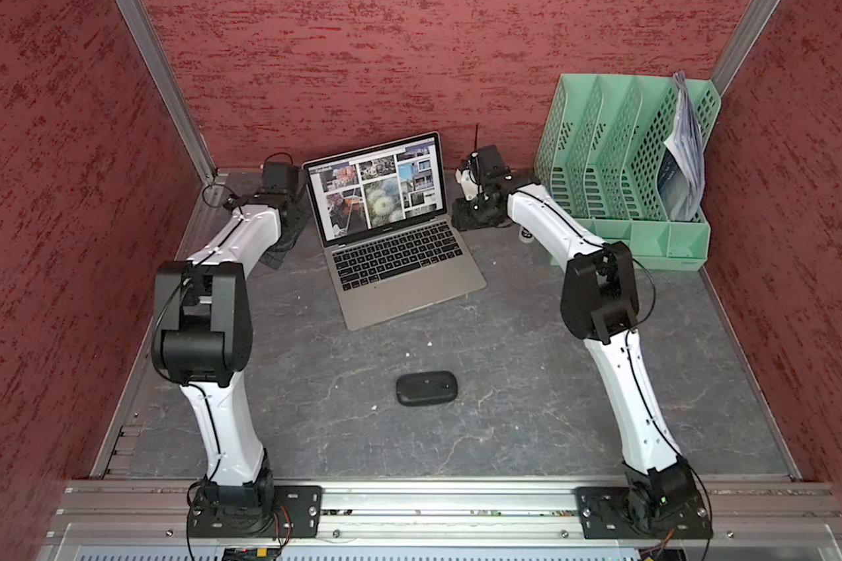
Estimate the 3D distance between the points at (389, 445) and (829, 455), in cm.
72.3
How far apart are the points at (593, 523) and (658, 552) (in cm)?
9.9
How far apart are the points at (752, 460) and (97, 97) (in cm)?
129.3
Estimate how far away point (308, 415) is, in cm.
85.3
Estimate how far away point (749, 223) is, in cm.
96.5
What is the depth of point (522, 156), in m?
1.234
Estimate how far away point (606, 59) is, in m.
1.027
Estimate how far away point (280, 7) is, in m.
0.929
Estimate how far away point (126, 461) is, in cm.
81.2
